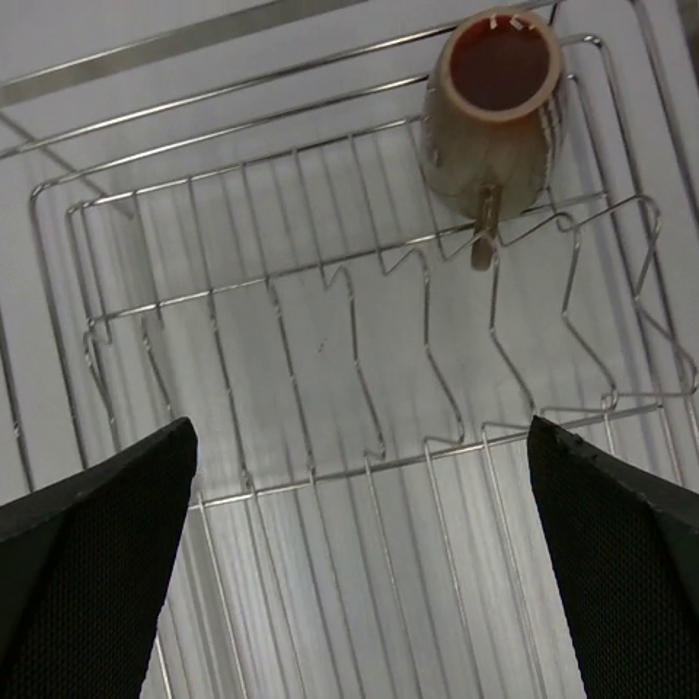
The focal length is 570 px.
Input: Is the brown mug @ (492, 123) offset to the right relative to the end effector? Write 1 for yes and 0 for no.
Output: 1
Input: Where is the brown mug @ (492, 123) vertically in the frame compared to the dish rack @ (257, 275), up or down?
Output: up
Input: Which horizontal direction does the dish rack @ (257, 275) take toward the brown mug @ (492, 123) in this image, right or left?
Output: right
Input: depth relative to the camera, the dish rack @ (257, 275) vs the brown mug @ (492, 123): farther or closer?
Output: farther
